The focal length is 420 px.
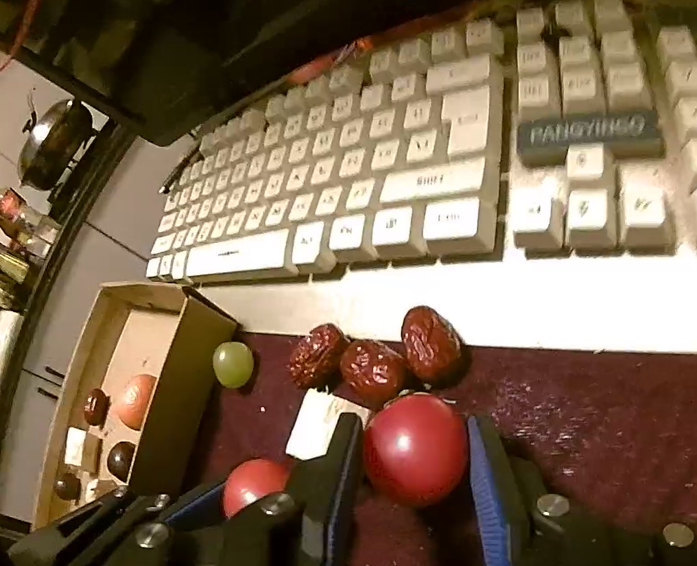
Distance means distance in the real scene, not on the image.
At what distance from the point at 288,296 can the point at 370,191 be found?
0.235ft

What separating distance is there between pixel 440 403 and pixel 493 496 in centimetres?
4.0

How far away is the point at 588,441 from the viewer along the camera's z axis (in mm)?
104

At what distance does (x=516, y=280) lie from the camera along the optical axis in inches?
5.56

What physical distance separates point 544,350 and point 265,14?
0.243 meters

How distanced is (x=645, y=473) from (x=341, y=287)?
0.480 ft

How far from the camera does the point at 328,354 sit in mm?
169

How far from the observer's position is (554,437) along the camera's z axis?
0.111m

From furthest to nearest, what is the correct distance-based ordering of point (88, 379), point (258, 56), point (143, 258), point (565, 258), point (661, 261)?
point (143, 258), point (88, 379), point (258, 56), point (565, 258), point (661, 261)

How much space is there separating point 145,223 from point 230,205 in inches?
35.08

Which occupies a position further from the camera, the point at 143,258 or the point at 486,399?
the point at 143,258

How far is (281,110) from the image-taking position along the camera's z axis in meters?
0.252

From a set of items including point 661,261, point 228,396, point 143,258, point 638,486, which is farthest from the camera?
point 143,258

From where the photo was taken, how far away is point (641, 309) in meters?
0.109

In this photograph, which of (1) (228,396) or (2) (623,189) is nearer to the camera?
(2) (623,189)

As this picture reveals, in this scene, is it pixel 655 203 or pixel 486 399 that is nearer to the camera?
pixel 655 203

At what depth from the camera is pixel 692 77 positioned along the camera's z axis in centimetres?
10.0

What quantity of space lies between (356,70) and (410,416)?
19.0 cm

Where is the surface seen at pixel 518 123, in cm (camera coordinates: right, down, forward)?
(6.4, -6.4, 14.8)

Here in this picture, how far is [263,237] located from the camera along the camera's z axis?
218 millimetres

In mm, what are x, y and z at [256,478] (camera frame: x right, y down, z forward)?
(-33, 65, 131)

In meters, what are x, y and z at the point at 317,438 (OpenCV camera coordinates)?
(-0.011, 0.051, 0.134)

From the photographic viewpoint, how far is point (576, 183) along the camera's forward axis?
4.81 inches
